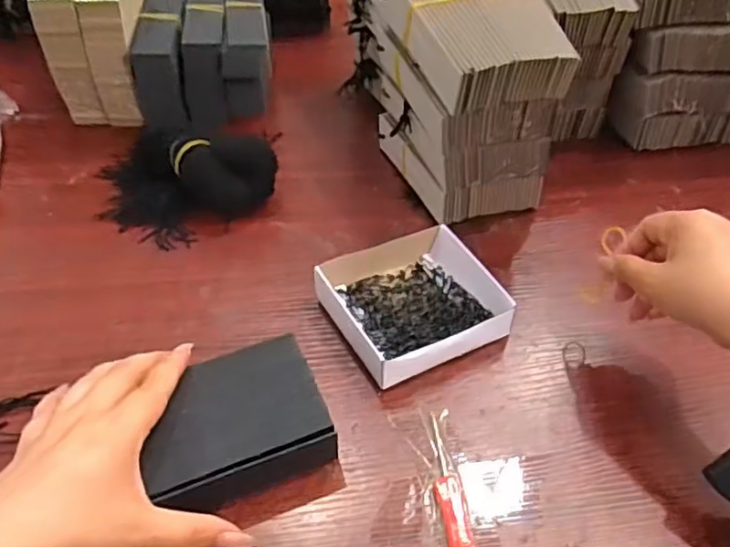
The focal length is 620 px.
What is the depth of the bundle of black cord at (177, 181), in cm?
47.4
